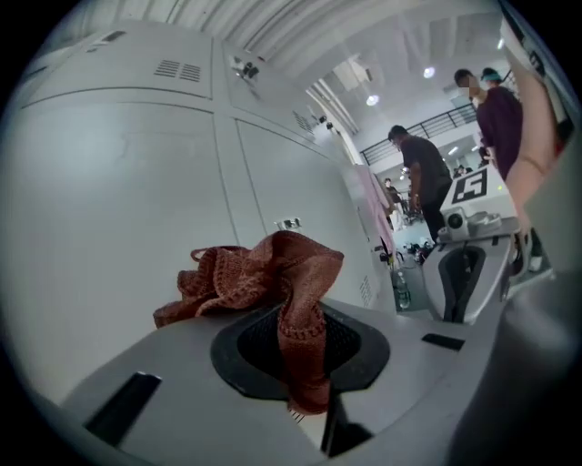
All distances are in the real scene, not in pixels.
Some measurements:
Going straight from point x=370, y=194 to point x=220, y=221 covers one hundred thirty-nine centimetres.
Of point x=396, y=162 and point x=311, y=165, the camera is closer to point x=311, y=165.
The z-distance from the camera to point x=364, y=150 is five hundred forty-two centimetres.
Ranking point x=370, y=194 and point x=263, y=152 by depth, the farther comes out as point x=370, y=194.
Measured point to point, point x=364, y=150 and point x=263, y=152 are seven hundred twenty-two centimetres apart.
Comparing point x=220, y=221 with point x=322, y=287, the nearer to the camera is point x=322, y=287.
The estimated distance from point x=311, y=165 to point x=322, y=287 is twenty-four centimetres.
